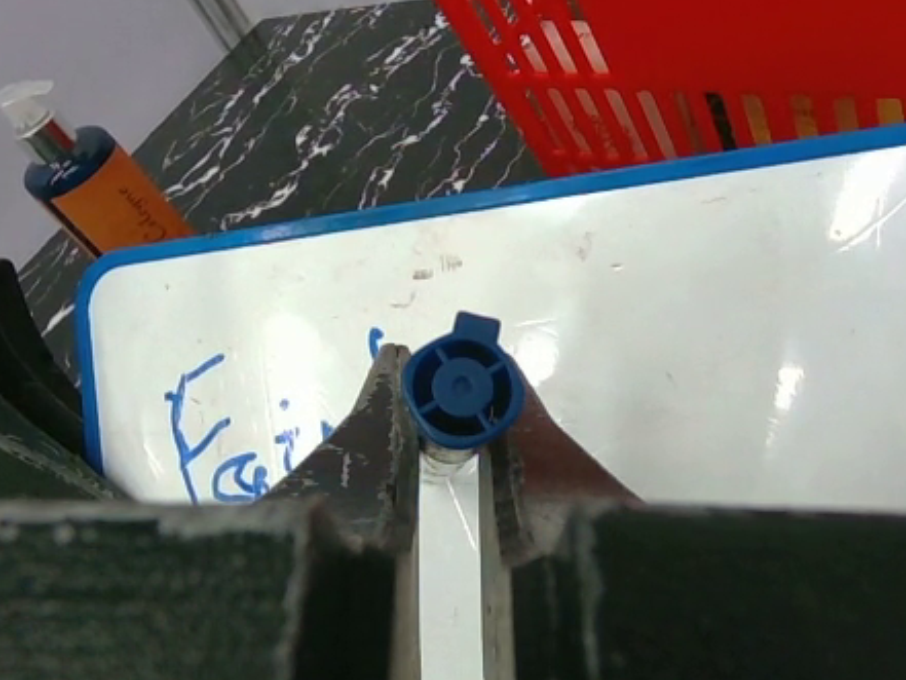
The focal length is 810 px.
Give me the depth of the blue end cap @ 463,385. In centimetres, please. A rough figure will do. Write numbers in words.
ten centimetres
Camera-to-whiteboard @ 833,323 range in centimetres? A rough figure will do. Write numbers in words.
twenty-one centimetres
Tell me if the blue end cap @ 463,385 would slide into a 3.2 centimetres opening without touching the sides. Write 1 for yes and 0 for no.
1
